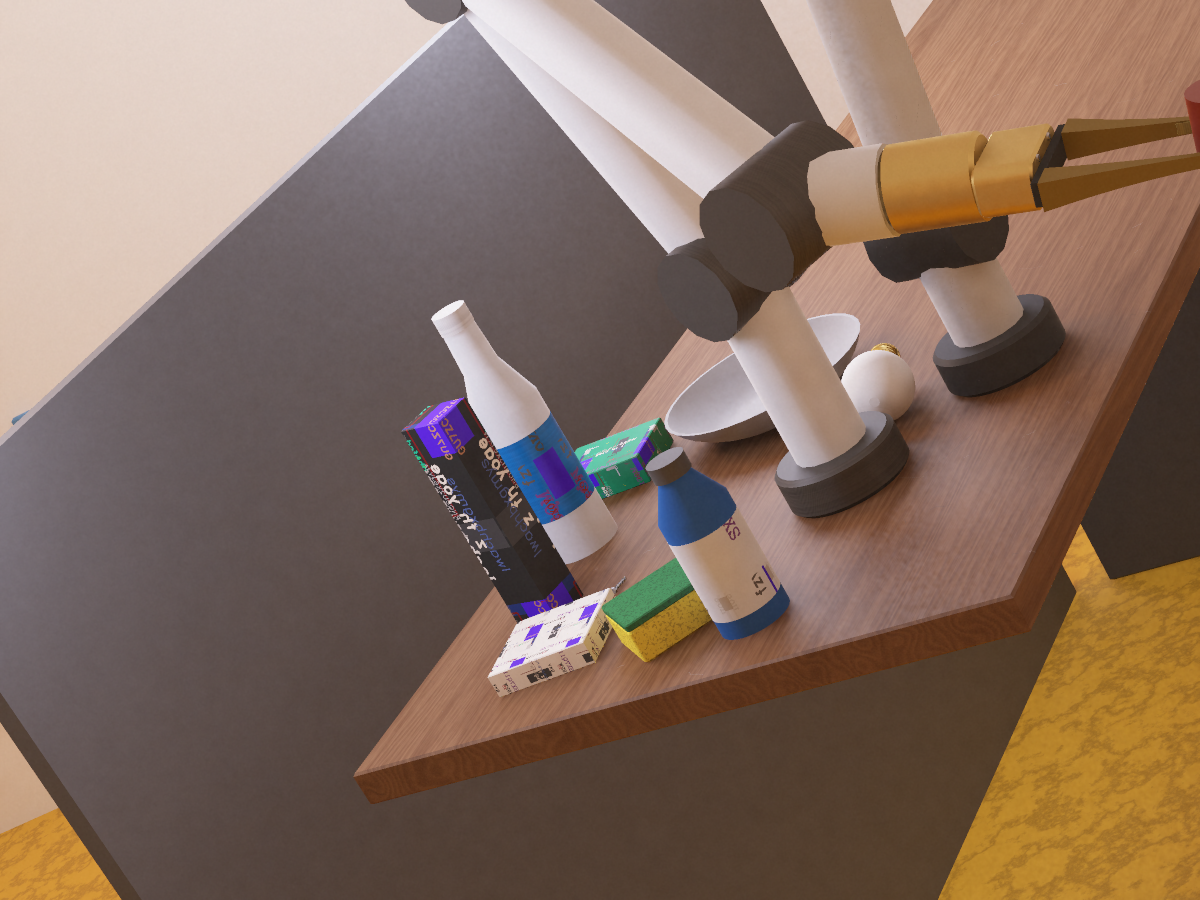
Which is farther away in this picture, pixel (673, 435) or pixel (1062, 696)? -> pixel (1062, 696)
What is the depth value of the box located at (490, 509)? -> around 2.22 m
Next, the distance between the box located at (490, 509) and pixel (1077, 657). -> around 1.70 m
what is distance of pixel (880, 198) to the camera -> around 1.78 m
